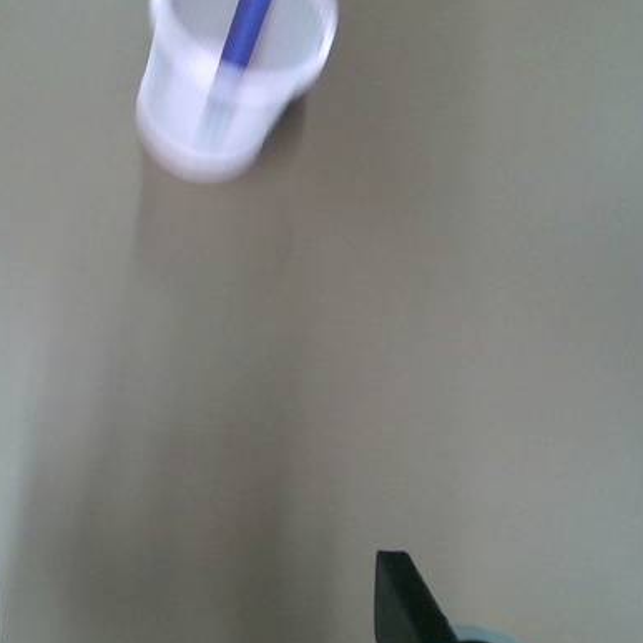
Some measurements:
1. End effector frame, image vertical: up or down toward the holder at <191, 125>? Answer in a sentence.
It's up.
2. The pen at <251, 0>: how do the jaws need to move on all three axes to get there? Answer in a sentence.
The fingertips need to go 0.020 m to the right, 0.189 m up and 0.125 m forward.
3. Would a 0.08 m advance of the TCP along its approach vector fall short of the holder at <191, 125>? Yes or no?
Yes
